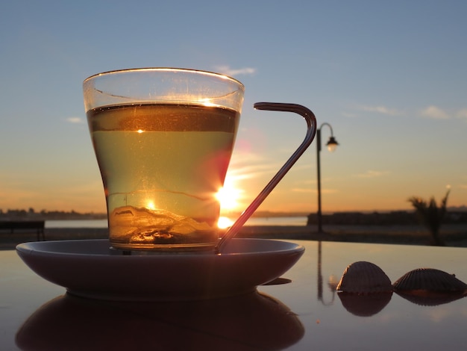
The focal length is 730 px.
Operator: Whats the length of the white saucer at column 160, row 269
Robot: 4.8 inches
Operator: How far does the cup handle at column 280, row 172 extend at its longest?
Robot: 3.6 inches
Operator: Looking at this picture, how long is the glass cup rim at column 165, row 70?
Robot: 3.5 inches
